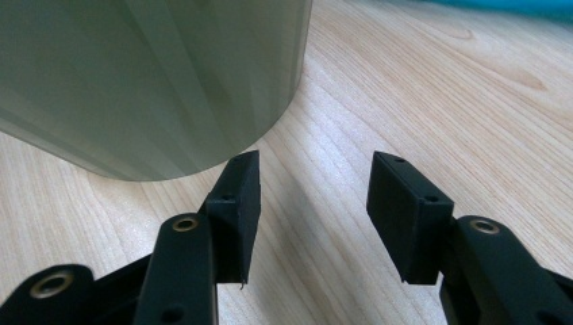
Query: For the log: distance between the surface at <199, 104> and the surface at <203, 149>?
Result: 29 millimetres.
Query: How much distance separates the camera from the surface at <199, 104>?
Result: 112 millimetres.
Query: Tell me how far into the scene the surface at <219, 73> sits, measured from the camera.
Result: 106 millimetres.
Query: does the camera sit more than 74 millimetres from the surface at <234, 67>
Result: Yes.
